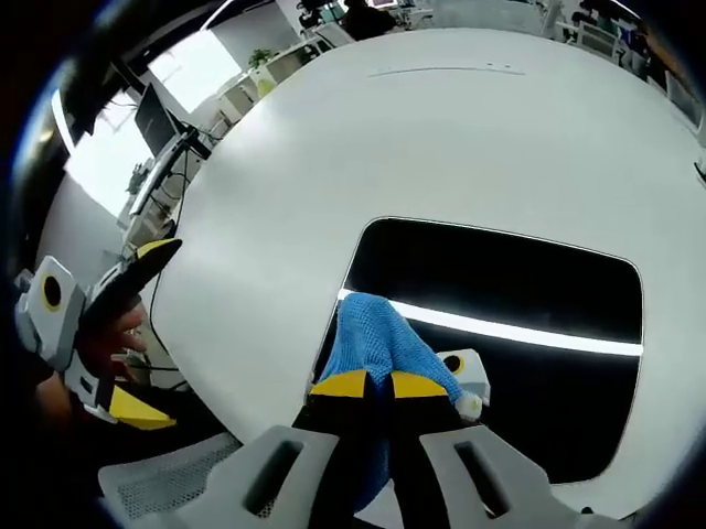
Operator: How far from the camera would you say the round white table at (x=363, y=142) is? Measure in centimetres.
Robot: 23.8 centimetres.
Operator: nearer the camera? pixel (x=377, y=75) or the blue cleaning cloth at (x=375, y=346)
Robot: The blue cleaning cloth at (x=375, y=346).
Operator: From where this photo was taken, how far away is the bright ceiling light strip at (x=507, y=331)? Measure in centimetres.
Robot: 11.9 centimetres.
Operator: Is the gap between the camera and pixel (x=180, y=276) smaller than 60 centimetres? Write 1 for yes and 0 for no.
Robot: 1
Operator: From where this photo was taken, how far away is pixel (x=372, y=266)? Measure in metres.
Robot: 0.169 metres.
